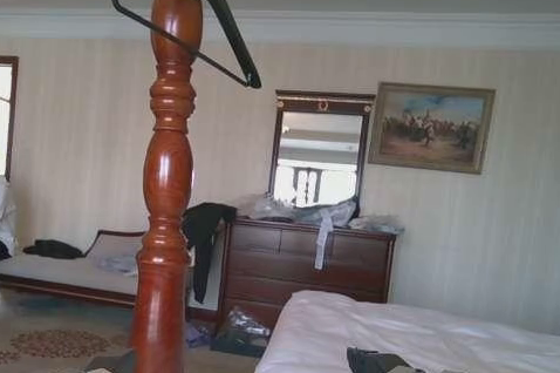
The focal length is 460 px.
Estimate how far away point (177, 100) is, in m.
0.715
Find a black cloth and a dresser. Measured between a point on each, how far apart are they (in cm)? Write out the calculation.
Black cloth: at (46, 248), depth ≈ 392.4 cm
Dresser: at (270, 256), depth ≈ 328.1 cm
Difference across the image ≈ 183.4 cm
Depth difference = 392.4 - 328.1 = 64.3 cm
Distance = √(difference across the image² + depth difference²) = √(183.4² + 64.3²) = 194.3 cm
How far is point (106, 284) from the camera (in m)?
3.254
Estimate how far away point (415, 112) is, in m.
3.453
